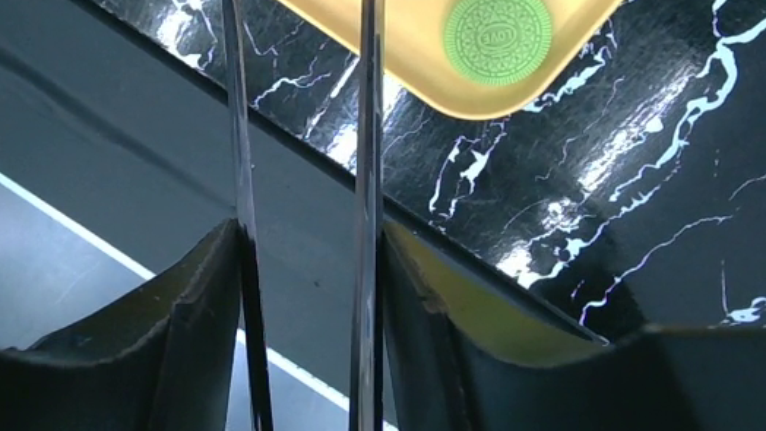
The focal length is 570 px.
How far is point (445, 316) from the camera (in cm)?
8.5
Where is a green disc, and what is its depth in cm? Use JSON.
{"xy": [499, 32], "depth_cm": 24.4}
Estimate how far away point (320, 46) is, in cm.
27.4
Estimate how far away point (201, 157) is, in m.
0.308
